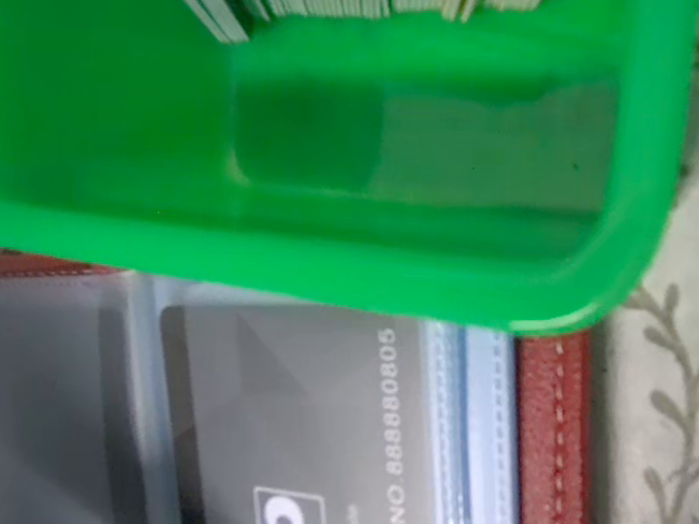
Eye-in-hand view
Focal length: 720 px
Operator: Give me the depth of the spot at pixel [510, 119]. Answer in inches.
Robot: approx. 4.1 in
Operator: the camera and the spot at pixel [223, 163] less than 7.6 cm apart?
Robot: nope
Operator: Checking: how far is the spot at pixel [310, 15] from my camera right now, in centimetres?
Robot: approx. 12.3 cm
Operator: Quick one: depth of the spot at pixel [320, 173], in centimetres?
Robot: approx. 12.4 cm
